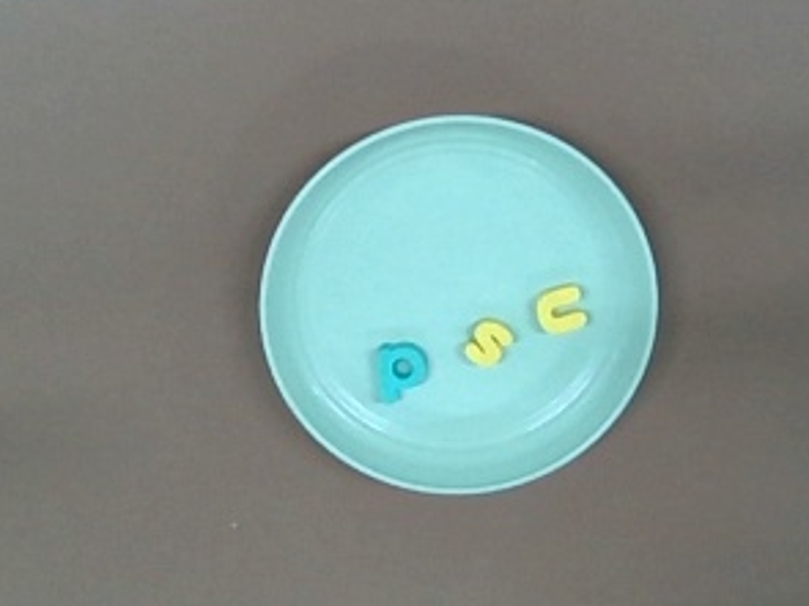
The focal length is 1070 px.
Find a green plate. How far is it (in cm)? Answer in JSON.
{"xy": [442, 217], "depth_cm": 53.9}
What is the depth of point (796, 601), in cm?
60.4
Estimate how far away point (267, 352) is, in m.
0.561
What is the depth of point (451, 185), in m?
0.534
